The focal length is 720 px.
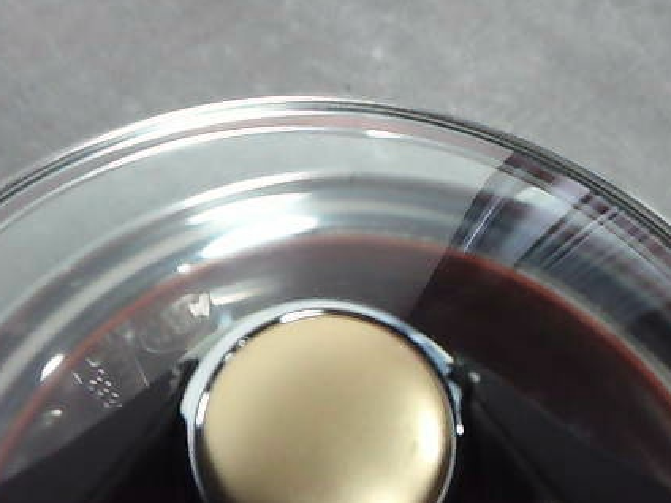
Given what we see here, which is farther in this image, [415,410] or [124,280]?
[124,280]

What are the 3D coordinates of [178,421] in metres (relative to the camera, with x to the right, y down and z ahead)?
(-0.025, 0.027, 0.116)

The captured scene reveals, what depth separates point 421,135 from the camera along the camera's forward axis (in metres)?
0.186

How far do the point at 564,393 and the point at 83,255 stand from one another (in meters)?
0.120

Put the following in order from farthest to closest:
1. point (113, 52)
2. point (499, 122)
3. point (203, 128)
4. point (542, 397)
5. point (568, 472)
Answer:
point (113, 52) > point (499, 122) > point (203, 128) > point (542, 397) > point (568, 472)

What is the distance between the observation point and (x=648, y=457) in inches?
6.35

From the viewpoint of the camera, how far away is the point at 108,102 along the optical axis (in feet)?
1.494

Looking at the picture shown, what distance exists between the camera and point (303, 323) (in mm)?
114

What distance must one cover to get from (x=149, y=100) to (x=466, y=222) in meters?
0.327

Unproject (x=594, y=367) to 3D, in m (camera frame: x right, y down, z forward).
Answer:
(0.060, 0.027, 0.168)

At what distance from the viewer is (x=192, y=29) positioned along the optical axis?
497 millimetres

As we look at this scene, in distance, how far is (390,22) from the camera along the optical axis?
19.67 inches

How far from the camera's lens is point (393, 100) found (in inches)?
17.87

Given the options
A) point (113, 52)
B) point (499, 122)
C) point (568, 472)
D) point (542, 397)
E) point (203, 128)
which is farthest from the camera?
point (113, 52)

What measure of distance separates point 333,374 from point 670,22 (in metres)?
0.483

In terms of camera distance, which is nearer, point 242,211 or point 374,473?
point 374,473

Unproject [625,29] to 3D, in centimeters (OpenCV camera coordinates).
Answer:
(19.8, -15.2, 49.3)

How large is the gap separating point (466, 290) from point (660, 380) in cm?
4.7

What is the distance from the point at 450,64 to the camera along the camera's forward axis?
47.4 cm

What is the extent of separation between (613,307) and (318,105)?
0.293ft

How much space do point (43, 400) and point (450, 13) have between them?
421mm

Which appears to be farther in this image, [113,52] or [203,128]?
[113,52]

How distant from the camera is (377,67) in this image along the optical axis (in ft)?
1.551
